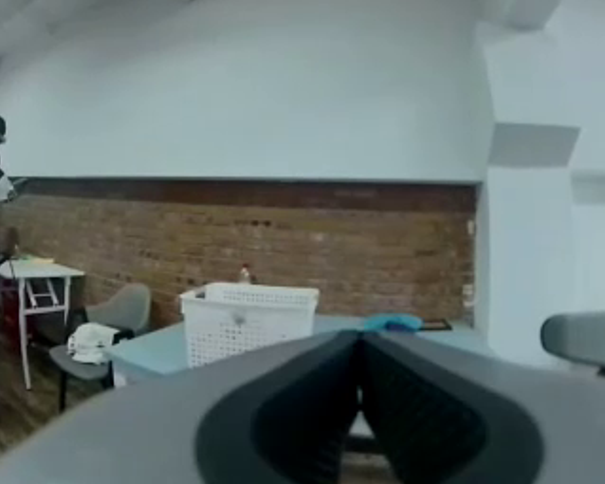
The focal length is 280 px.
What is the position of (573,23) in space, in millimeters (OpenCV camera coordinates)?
(1503, -1188, 870)

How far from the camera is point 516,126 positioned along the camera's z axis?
88.3 cm

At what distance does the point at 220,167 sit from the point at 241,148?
149 mm

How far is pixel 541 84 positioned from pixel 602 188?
28.81 inches

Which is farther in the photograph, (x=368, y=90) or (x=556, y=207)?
(x=368, y=90)

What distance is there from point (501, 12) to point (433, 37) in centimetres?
38.4

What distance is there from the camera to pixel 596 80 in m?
0.865

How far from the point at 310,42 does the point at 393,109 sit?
625 millimetres

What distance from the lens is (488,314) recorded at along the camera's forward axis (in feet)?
3.484

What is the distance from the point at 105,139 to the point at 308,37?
4.936 feet

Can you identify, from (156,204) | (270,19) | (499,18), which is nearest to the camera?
(499,18)

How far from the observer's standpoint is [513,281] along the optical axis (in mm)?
1020

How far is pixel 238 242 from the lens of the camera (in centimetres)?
157.4

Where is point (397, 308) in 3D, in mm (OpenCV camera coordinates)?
(450, 332, 1343)

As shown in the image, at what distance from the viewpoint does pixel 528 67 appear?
847mm

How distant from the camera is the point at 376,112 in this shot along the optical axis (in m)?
1.241

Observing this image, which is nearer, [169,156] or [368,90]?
[368,90]

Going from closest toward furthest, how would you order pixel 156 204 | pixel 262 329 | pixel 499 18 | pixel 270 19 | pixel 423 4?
pixel 262 329, pixel 499 18, pixel 423 4, pixel 270 19, pixel 156 204

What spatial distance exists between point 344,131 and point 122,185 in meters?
1.543

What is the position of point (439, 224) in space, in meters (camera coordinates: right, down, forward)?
(0.660, -0.070, 1.290)

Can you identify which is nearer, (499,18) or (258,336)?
(258,336)

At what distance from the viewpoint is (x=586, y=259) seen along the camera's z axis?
1042 mm

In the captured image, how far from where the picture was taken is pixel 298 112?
1.346 metres
